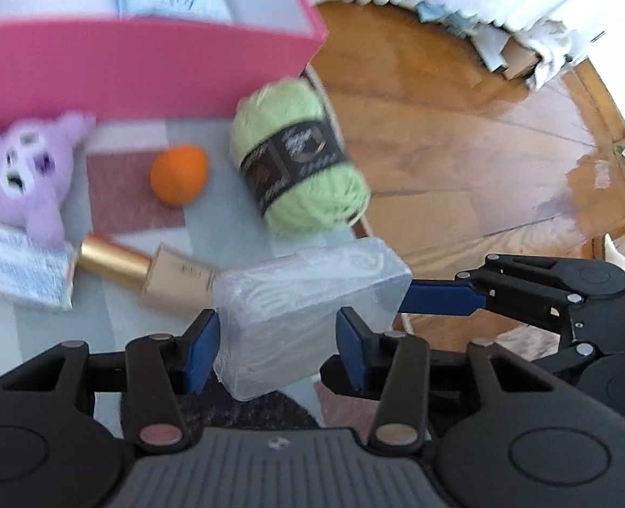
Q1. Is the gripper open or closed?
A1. Partly open, around a clear box

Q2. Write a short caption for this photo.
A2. A black robotic gripper holds a clear plastic box above a checked cloth scattered with small items.

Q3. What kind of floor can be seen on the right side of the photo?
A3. It is a shiny brown wooden floor.

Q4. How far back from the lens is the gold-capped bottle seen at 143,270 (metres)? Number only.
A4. 0.232

